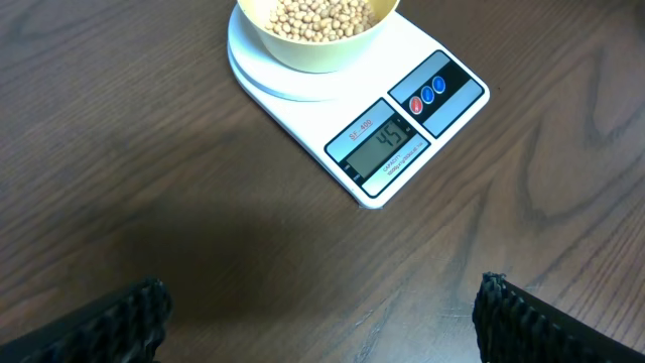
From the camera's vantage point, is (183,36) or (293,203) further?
(183,36)

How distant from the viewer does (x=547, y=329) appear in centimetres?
6.8

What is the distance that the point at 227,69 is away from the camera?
303 mm

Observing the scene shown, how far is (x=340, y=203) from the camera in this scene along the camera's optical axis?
0.832 feet

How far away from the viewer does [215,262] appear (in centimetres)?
23.7

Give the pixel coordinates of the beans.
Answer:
(317, 15)

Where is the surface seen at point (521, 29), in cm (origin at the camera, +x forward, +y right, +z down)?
(31.8, 19.3, -15.0)

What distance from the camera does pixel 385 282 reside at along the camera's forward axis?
23.1 cm

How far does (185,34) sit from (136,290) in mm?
308

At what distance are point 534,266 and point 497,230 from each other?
35mm

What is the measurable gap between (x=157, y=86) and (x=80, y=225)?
0.134 m

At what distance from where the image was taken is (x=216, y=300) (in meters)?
0.228

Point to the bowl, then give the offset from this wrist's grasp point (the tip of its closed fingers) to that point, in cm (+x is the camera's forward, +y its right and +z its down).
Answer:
[317,49], offset (11.8, -0.4, -12.0)

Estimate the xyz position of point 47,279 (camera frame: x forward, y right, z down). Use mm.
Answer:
(233, -200, 70)

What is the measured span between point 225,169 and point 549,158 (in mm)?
266

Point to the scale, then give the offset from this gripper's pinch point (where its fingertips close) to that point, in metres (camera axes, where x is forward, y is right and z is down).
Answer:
[301, 96], offset (0.159, -0.017, -0.100)

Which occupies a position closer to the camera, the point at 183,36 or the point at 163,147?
the point at 163,147

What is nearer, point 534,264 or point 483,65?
point 534,264

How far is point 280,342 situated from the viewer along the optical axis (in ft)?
0.714

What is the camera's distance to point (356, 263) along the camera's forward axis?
236mm
